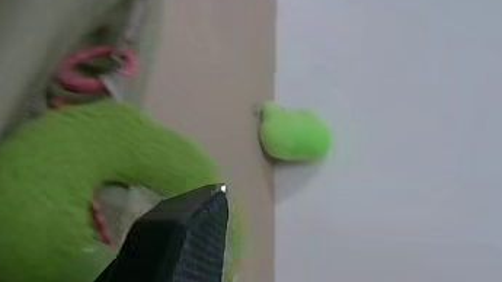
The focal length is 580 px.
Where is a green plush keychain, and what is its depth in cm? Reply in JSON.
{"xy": [291, 134], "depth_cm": 73.1}
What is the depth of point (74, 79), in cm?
16.0
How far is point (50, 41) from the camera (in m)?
0.152
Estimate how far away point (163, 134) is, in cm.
16.0
